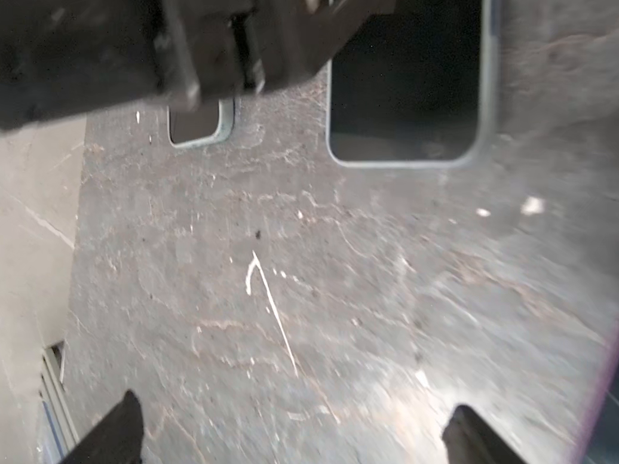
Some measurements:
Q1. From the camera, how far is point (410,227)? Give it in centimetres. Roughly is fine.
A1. 17 cm

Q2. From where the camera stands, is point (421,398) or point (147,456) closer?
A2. Point (421,398)

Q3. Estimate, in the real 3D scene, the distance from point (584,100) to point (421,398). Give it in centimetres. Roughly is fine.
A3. 12 cm

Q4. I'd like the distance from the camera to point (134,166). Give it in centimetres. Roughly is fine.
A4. 37 cm

